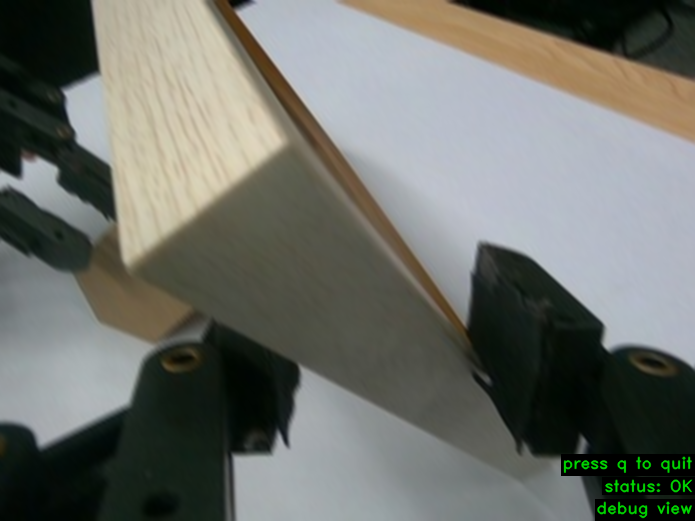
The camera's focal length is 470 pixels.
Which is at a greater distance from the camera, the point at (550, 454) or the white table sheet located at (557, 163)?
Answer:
the white table sheet located at (557, 163)
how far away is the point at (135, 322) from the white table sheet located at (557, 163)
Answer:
276 mm
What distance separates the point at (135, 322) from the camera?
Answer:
260 mm
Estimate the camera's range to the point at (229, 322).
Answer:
62 mm
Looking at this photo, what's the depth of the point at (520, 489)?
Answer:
192 mm
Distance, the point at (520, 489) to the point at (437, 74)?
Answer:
323 mm
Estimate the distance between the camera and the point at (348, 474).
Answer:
205 mm
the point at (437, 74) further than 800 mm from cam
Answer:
no
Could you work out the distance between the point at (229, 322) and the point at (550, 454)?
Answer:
57 mm
